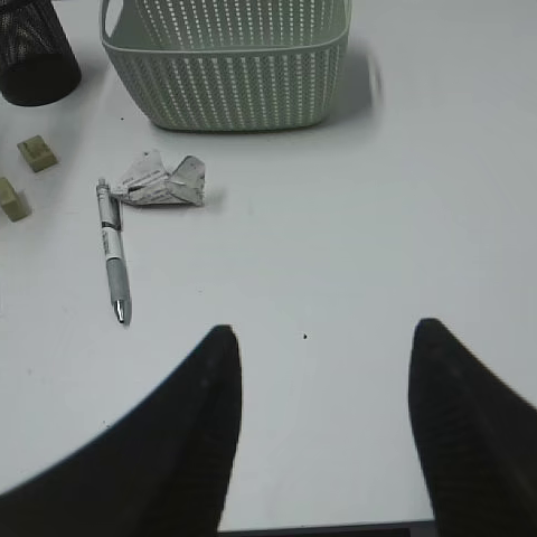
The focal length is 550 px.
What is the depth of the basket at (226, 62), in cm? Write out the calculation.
Real size ≈ 18.5 cm
Edges: (113, 66), (341, 66)
Size in pixels = 341 - 113 = 228 px
Distance from the camera = focal length · real size / size in pixels = 550 · 18.5 / 228 = 44.6 cm
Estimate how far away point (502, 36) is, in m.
0.591
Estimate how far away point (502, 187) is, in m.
0.453
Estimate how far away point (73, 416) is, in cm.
34.2
